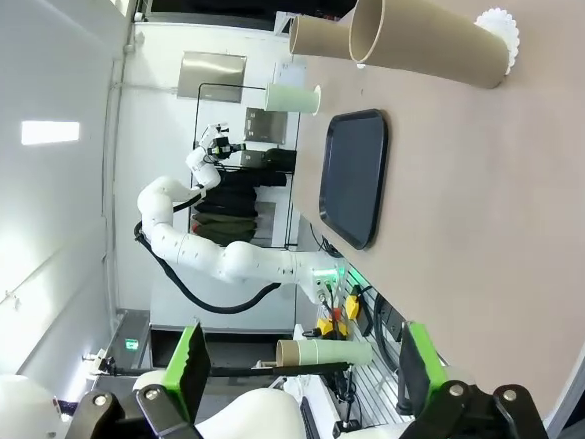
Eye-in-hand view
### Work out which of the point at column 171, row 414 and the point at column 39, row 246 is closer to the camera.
the point at column 171, row 414

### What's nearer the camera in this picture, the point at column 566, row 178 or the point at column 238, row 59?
the point at column 566, row 178

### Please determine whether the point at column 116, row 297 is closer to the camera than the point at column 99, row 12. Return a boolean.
false

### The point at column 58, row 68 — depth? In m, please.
approximately 2.4m

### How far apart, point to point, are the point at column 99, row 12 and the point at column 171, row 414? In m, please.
approximately 4.0m

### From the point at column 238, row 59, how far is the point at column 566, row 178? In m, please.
approximately 4.4m

